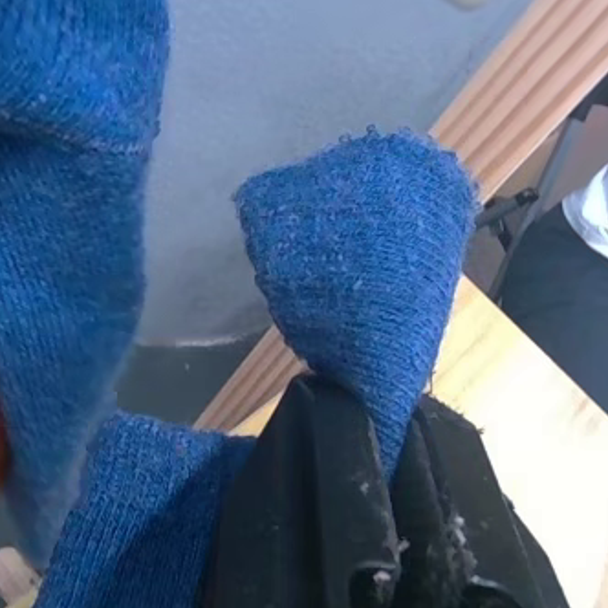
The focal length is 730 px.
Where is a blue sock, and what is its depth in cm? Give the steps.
Pixel: (356, 233)
Opposite edges: (288, 341), (461, 261)
Apparent size = sqrt((461 - 288)^2 + (341 - 261)^2) = 191 px
Physical size: about 2.4 cm
Distance from the camera = focal length * physical size / apparent size = 730 * 2.4 / 191 = 9.2 cm
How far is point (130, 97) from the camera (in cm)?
8.7
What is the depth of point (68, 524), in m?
0.10
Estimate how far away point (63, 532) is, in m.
0.10
